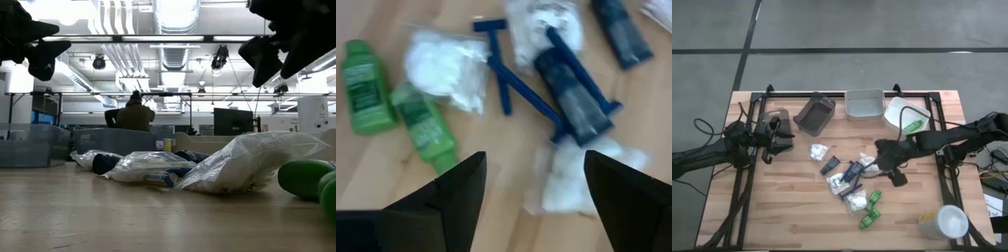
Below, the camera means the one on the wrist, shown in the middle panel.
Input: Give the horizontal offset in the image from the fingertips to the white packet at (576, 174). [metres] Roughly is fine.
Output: right by 0.04 m
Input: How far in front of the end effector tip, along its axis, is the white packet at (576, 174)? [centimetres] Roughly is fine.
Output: 8 cm
